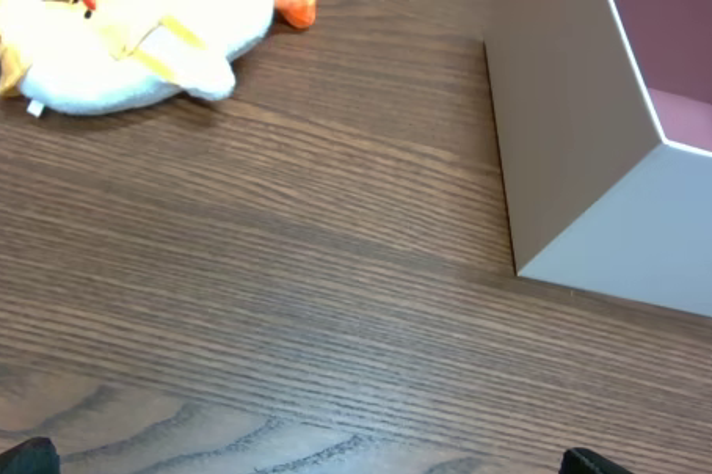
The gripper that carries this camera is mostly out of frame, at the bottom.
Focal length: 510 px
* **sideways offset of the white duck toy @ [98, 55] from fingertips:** 90 millimetres to the left.
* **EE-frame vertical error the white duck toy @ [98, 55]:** 65 millimetres up.
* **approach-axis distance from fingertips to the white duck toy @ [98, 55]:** 163 millimetres.
